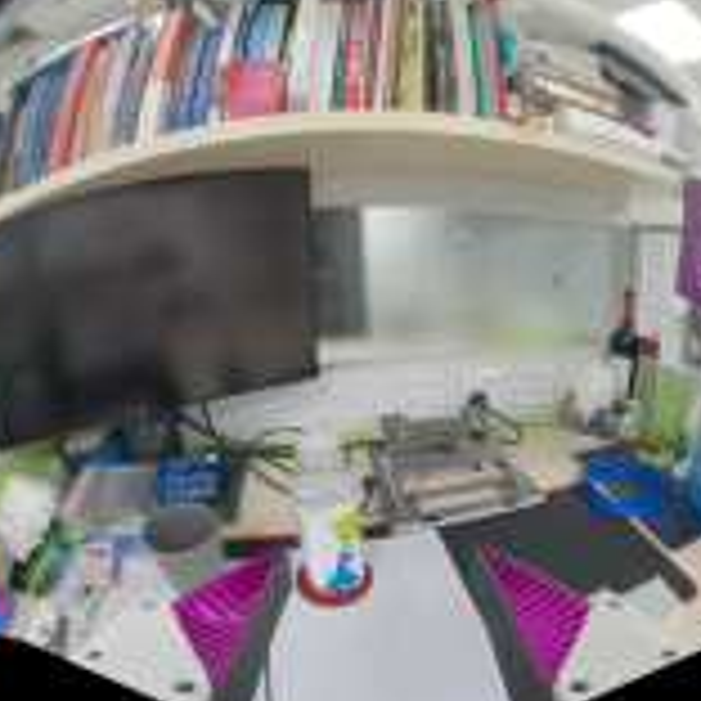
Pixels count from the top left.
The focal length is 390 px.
Query: camera to the monitor seen at (141,303) distance pls
In cm, please.
Result: Roughly 47.1 cm
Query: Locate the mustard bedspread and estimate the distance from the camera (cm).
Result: No mustard bedspread in view
